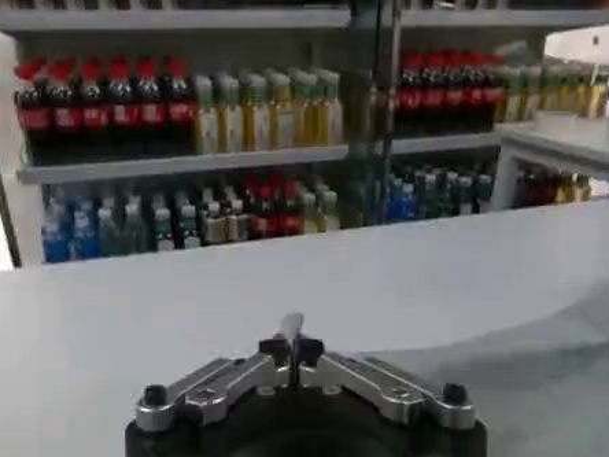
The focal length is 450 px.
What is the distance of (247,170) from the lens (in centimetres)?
144.2

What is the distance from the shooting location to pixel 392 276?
18.16 inches

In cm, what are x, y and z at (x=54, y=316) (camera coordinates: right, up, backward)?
(-22.0, -7.7, -37.6)

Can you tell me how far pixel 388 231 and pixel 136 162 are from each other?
79.4 centimetres

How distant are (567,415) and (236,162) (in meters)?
1.035

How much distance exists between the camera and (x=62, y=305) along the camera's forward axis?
39.2 cm

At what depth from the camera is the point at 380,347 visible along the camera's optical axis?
0.354 meters

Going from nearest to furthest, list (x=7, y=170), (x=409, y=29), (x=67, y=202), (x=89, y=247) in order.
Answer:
(x=7, y=170) < (x=89, y=247) < (x=67, y=202) < (x=409, y=29)

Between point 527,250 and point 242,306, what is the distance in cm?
33.3

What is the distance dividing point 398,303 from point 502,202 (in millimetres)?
1087

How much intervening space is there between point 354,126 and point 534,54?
3.360 feet

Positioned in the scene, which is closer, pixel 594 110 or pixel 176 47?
pixel 176 47

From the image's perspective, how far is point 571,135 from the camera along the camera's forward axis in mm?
1188

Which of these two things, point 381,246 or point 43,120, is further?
point 43,120

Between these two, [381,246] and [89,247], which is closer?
[381,246]

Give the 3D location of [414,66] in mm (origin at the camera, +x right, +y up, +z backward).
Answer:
(318, 473, -1361)

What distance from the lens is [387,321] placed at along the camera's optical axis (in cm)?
38.6

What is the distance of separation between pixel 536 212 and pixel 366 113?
2.221 ft

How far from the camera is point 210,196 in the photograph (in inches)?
52.45

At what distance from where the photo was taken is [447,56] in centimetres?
141.1

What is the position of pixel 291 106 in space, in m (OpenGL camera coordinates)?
(-0.039, 0.337, -1.257)

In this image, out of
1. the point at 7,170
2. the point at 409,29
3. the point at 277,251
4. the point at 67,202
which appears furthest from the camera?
the point at 409,29

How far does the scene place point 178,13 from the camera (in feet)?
3.537
